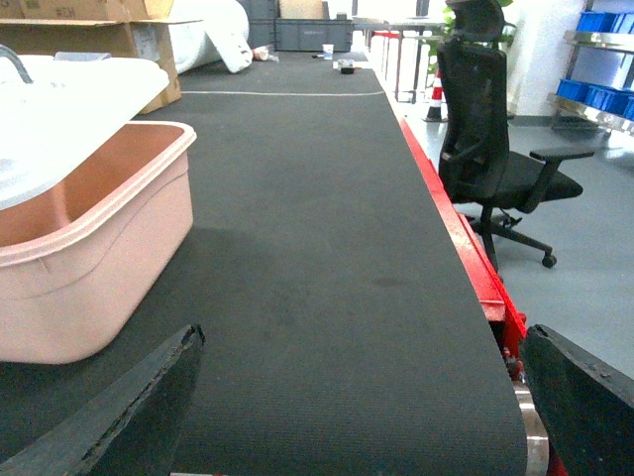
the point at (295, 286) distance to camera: 47.4 cm
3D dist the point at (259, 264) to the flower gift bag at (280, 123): not found
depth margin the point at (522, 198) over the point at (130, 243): 132.0 cm
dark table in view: yes
